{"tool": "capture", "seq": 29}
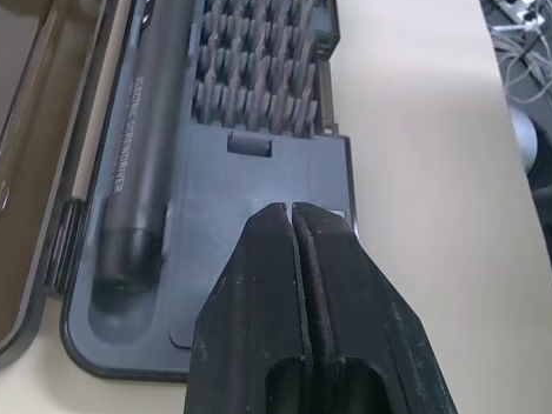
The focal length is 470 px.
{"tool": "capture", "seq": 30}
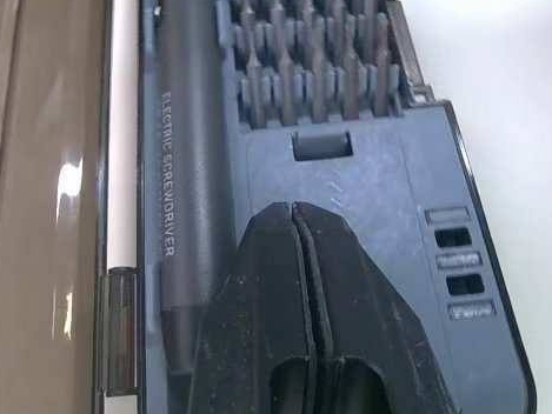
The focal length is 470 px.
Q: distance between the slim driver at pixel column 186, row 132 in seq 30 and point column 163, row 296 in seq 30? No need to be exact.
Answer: From the slim driver at pixel column 186, row 132 in seq 30 to point column 163, row 296 in seq 30 it is 4 centimeters.
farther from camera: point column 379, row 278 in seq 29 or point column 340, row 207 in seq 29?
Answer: When point column 379, row 278 in seq 29 and point column 340, row 207 in seq 29 are compared by camera distance, the farther is point column 340, row 207 in seq 29.
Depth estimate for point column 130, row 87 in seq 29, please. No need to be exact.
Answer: Point column 130, row 87 in seq 29 lies at roughly 15 centimeters from the camera.
